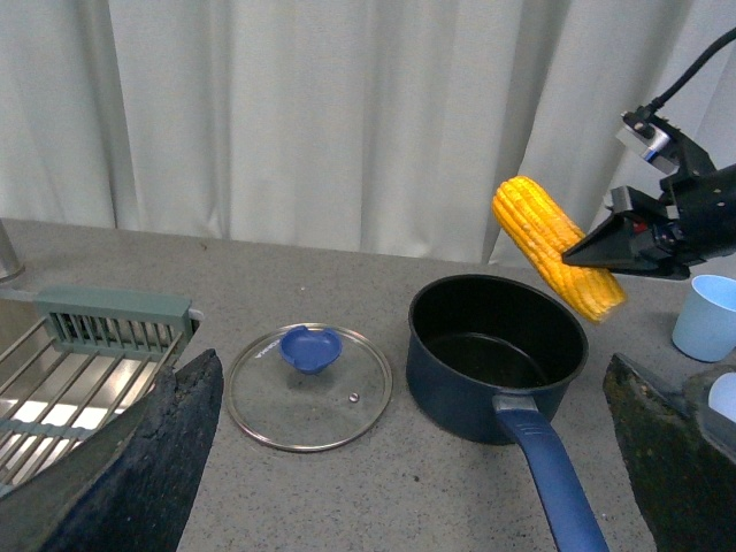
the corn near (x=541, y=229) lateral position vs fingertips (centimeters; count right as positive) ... 14
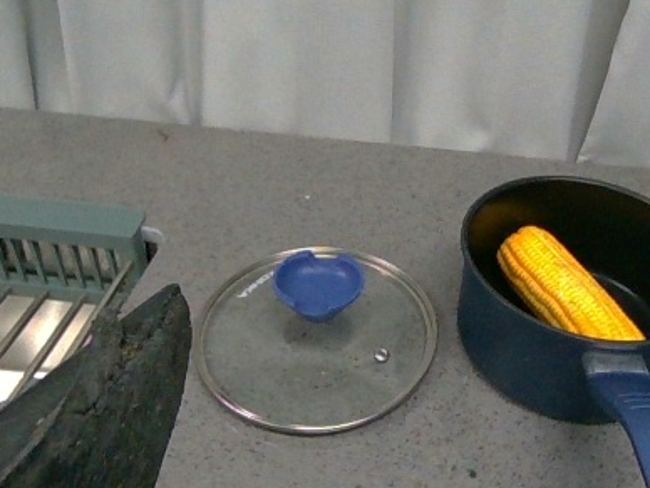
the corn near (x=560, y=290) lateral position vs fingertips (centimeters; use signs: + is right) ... 10
